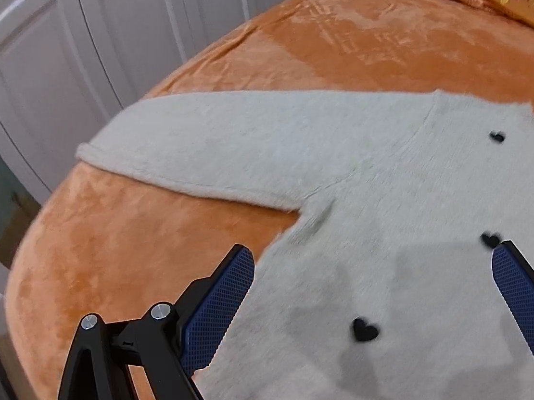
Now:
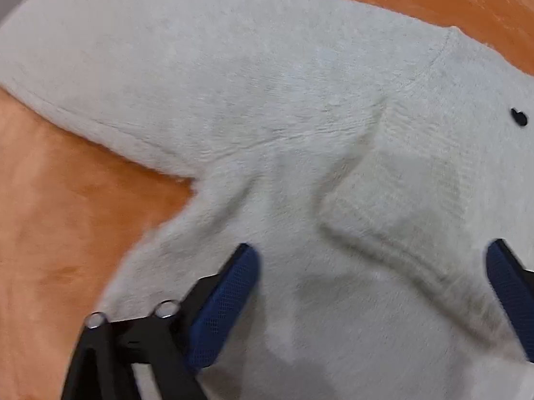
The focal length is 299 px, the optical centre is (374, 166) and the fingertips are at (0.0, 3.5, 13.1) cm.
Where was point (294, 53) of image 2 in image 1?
[339, 135]
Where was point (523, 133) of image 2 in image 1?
[502, 147]
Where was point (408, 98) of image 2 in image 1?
[413, 145]
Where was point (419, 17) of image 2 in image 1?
[414, 90]
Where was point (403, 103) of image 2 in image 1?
[411, 149]
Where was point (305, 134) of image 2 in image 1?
[355, 176]
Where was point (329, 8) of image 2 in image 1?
[353, 101]
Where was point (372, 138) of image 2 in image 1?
[396, 173]
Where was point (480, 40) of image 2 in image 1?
[460, 91]
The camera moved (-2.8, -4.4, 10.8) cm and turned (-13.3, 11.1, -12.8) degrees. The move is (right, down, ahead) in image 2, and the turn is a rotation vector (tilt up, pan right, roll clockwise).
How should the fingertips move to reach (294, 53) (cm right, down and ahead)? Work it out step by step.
Same point in image 1: (339, 135)
Lens distortion: too large to triangulate
Depth by eye ≈ 16.4 cm
Right of the camera ≈ -4.7 cm
Down from the camera ≈ -6.7 cm
Offset = (right, down, depth) - fingertips = (-4.7, -6.7, 16.4) - (0.0, 3.5, 13.1) = (-4.7, -10.2, 3.3) cm
Between the fingers? no
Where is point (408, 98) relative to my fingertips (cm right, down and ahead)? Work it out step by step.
Same point in image 1: (413, 145)
Lens distortion: small
With the camera's turn undone = (413, 145) rotated by (13.3, -11.1, 12.8) degrees = (367, 77)
Disparity in x = 367 - 408 = -41 px
Pixels from centre = 367 - 374 = -7 px
Depth = (focal length · move right - pixels from centre · move ahead) / disparity = (299 · (-2.8) - (-7) · 10.8) / (-41) = (-837.2 - (-75.6)) / (-41) = -761.6 / (-41) = 18.6 cm
Right of the camera = (x - centre x) · depth / focal length = (408 - 374) · 18.6 / 299 = 2.1 cm
Down from the camera = (y - centre y) · depth / focal length = (98 - 166) · 18.6 / 299 = -4.2 cm
Offset = (right, down, depth) - fingertips = (2.1, -4.2, 18.6) - (0.0, 3.5, 13.1) = (2.1, -7.7, 5.5) cm
Between the fingers? no
